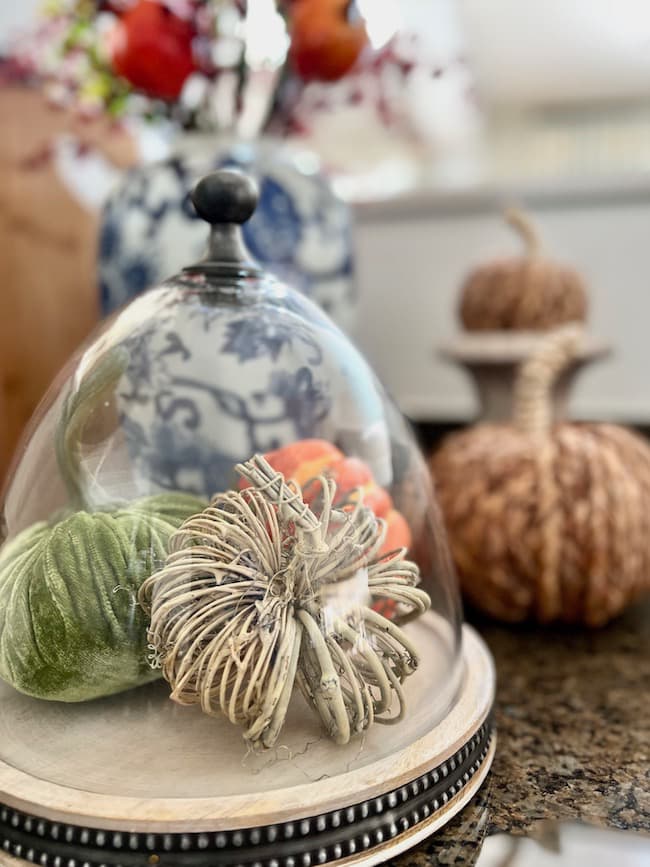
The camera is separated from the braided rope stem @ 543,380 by 84.8 cm.
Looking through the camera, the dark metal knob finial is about 58.7 cm away.
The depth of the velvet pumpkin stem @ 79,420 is 61.2 cm.
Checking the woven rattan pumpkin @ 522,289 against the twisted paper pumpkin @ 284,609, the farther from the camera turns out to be the woven rattan pumpkin.
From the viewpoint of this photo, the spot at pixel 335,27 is 84.8 cm away.
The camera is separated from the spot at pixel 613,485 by 79.8 cm.
